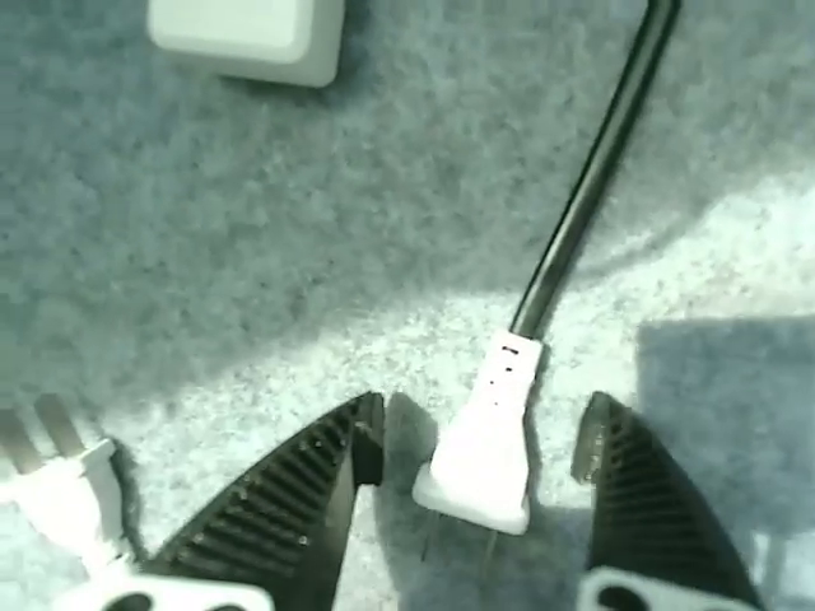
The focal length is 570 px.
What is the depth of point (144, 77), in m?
0.120
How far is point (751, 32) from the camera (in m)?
0.105
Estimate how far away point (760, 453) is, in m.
0.120
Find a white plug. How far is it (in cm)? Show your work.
Pixel: (474, 480)
Edge pixels: (466, 520), (523, 337)
Apparent size = sqrt((523 - 466)^2 + (520 - 337)^2) = 192 px
True size: about 4.1 cm
Depth = focal length * true size / apparent size = 570 * 4.1 / 192 = 12.2 cm
